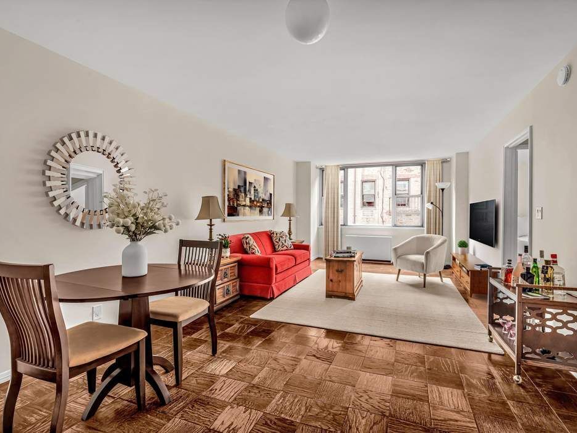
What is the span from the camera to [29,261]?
88.7 inches

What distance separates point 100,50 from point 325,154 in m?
4.63

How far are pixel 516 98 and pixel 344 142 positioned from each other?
2571 mm

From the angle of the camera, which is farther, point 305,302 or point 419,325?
point 305,302

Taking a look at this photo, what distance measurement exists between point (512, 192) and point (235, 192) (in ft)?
12.6

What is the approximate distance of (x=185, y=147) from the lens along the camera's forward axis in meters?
3.81

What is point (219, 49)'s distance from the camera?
2.32m

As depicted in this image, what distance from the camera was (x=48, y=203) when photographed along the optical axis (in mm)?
2373

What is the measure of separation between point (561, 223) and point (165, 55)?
3.47 m

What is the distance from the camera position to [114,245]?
9.45 ft

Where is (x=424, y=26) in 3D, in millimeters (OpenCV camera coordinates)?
(916, -1274, 1984)

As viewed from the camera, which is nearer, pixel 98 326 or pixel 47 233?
pixel 98 326

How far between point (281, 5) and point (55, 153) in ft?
6.69

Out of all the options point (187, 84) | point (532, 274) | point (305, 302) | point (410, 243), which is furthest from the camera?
point (410, 243)

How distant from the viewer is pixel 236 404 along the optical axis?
6.12 feet

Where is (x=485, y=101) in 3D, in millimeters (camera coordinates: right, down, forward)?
(2188, -1274, 3266)

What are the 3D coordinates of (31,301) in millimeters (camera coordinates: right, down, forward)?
(-1186, 394, 1404)

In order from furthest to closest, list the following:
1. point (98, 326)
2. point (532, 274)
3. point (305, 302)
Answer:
1. point (305, 302)
2. point (532, 274)
3. point (98, 326)

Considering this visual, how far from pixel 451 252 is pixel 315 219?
10.5 feet

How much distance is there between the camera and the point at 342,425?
1.67 m

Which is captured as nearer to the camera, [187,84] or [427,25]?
[427,25]

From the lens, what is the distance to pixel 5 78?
214 cm

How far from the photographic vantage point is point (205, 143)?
13.7ft
